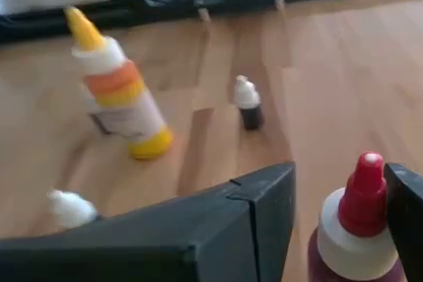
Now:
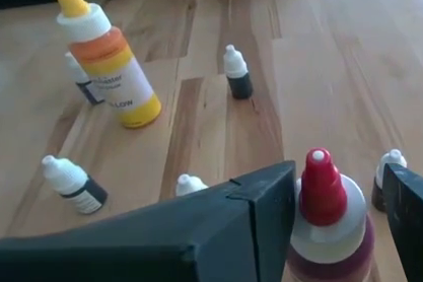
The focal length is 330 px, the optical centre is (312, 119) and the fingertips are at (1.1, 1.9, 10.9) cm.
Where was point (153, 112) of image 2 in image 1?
[164, 143]
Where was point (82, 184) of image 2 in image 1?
[90, 220]
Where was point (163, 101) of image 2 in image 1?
[174, 132]
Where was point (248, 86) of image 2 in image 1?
[259, 117]
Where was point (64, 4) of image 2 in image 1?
[80, 38]
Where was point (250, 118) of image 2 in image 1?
[261, 149]
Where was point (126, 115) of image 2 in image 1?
[137, 146]
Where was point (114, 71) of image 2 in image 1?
[126, 102]
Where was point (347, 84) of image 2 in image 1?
[359, 114]
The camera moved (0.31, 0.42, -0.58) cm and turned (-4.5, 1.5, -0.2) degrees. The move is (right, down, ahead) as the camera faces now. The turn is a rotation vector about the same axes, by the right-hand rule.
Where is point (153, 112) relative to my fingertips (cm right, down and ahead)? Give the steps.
Match in image 1: (164, 143)
Lens distortion: small
Without the rotation = (164, 143) rotated by (4.5, -1.5, 0.2) degrees = (154, 117)
Parallax in y = 117 - 112 = 5 px, too small to triangulate
Estimated depth: about 27.3 cm
Right of the camera = (x - centre x) * depth / focal length = (153 - 312) * 27.3 / 330 = -13.2 cm
Down from the camera = (y - centre y) * depth / focal length = (112 - 119) * 27.3 / 330 = -0.6 cm
From the fingertips = (right, down, depth) - fingertips = (-13.2, -0.6, 27.3) - (1.1, 1.9, 10.9) = (-14.3, -2.5, 16.4) cm
Would the fingertips close on that exact spot? no
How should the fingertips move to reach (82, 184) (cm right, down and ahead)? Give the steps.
Match in image 1: (90, 220)
Lens distortion: small
Without the rotation = (90, 220) rotated by (4.5, -1.5, 0.2) degrees = (82, 193)
Parallax in y = 193 - 184 = 9 px, too small to triangulate
Estimated depth: about 20.7 cm
Right of the camera: about -14.6 cm
Down from the camera: about 4.1 cm
From the fingertips = (right, down, depth) - fingertips = (-14.6, 4.1, 20.7) - (1.1, 1.9, 10.9) = (-15.7, 2.2, 9.8) cm
Would the fingertips close on that exact spot? no
